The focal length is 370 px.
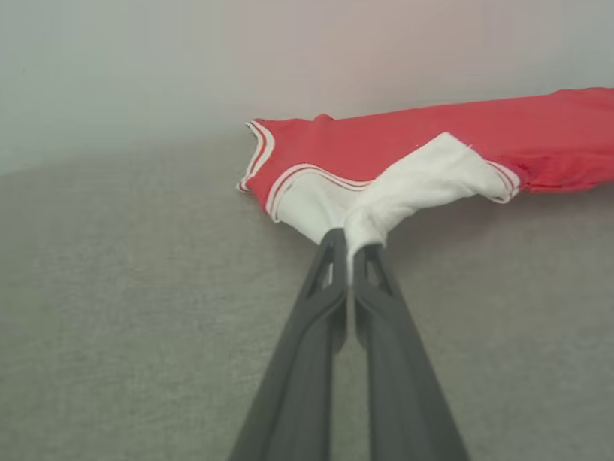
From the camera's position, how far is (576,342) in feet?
0.596

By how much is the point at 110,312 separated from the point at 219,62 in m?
0.350

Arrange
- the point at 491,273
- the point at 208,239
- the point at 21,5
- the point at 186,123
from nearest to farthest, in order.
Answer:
the point at 491,273 → the point at 208,239 → the point at 21,5 → the point at 186,123

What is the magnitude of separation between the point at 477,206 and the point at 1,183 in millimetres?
405

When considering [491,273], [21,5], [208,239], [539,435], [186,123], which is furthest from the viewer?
[186,123]

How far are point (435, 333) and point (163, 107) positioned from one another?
1.513 feet

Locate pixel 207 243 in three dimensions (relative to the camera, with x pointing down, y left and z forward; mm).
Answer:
(8, 65, 265)

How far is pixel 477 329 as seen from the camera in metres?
0.195

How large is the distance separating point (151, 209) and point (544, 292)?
279 mm

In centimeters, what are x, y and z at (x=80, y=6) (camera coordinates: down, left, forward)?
(-23.9, 24.0, 41.4)

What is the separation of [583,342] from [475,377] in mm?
66

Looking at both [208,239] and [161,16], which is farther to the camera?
[161,16]

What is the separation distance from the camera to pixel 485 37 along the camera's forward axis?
484 millimetres

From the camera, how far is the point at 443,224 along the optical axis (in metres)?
0.247

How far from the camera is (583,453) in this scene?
0.151 m

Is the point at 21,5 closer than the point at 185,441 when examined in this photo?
No

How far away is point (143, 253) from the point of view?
26.6 cm

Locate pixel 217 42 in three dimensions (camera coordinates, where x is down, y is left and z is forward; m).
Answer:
(-0.228, 0.107, 0.456)

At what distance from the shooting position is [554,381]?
0.562 feet

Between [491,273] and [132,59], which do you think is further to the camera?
[132,59]

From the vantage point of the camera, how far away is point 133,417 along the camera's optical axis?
194 mm

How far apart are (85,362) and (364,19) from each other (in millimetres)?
453

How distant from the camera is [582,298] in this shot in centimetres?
19.7
